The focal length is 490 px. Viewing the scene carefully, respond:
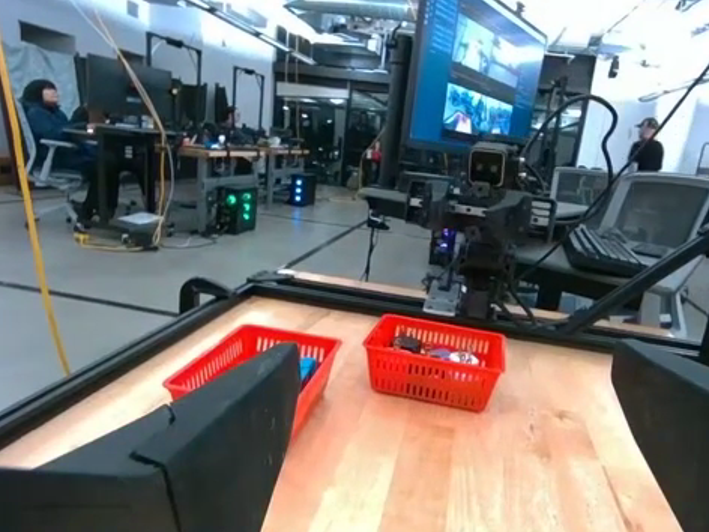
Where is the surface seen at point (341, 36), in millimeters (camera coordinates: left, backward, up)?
(128, -5474, 2545)

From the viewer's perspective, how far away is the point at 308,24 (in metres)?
5.463

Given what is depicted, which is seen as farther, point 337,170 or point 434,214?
point 337,170

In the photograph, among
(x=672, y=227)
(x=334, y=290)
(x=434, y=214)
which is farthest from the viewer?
(x=672, y=227)

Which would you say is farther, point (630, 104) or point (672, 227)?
point (630, 104)

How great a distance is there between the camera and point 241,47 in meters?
5.625

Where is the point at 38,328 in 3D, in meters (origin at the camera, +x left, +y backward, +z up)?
(1.567, -2.601, -0.313)

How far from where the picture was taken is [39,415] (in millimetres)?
438

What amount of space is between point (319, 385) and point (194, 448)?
42.5 cm

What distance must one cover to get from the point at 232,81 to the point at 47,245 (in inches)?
105.41

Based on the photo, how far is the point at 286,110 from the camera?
572.4cm

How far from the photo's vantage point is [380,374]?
528mm

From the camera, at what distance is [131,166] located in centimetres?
447.2

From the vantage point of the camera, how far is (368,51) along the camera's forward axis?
544.4 centimetres

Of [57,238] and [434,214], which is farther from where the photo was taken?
[57,238]

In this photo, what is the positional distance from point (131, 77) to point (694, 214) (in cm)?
426.6

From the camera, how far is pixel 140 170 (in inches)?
177.42

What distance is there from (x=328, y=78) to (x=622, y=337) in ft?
17.714

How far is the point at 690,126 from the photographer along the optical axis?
4.245 meters

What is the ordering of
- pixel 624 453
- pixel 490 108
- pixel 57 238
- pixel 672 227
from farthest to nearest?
pixel 57 238
pixel 672 227
pixel 490 108
pixel 624 453

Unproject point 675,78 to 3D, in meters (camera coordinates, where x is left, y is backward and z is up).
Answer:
(-3.131, -4.425, 1.835)

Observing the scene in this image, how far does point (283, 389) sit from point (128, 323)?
2913mm

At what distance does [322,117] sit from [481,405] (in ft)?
18.038
